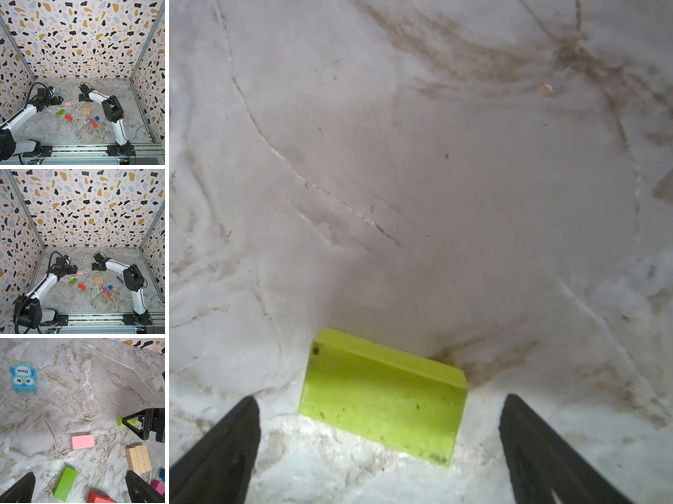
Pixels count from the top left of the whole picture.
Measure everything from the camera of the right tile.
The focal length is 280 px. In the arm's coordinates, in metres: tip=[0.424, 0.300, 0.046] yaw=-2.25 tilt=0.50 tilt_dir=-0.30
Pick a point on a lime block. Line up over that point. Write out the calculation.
Lime block: pixel (380, 406)
Spot straight below the gripper: (383, 393)
Gap right in the image ≈ -0.001 m
Gap up in the image ≈ -0.005 m
Image right, in the arm's axes = (cos(yaw), sin(yaw)) = (cos(-2.25), sin(-2.25)) = (-0.628, -0.778)
Image up, in the arm's axes = (-sin(yaw), cos(yaw)) = (0.778, -0.628)
Move = gap right * image right + gap up * image up = -0.001 * (-0.628, -0.778) + (-0.005) * (0.778, -0.628) = (-0.003, 0.004) m
New position = tip + move = (0.424, 0.300) + (-0.003, 0.004) = (0.421, 0.304) m
Distance to move = sqrt((-0.003)^2 + 0.004^2) = 0.005 m
Lined up to begin with (within 0.02 m)? 0.005 < 0.02, so yes
